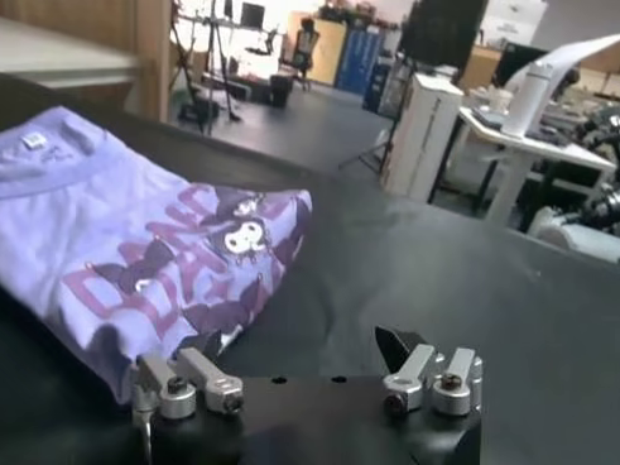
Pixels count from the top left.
<question>Report the depth value at the point at column 361, row 187.</question>
<answer>About 551 millimetres.</answer>
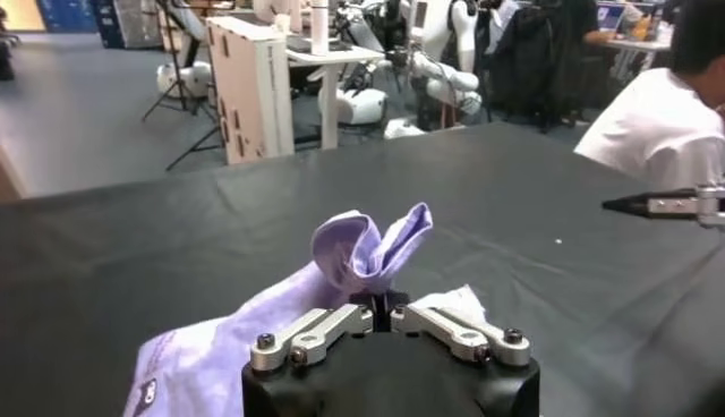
<question>Report the depth value at the T-shirt located at column 363, row 252.</question>
<answer>About 235 millimetres.</answer>
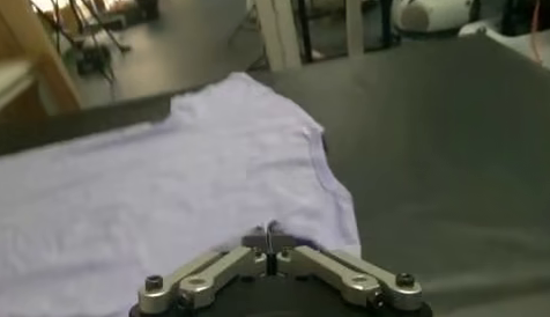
<question>Report the depth value at the shirt located at column 142, row 197.</question>
<answer>About 467 millimetres.</answer>
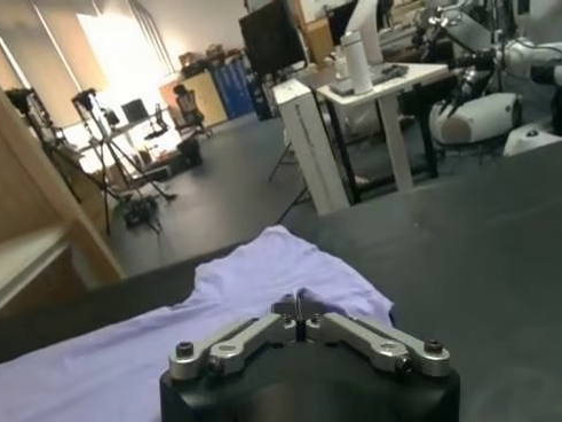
<question>Report the depth value at the point at column 143, row 329.</question>
<answer>About 469 millimetres.</answer>
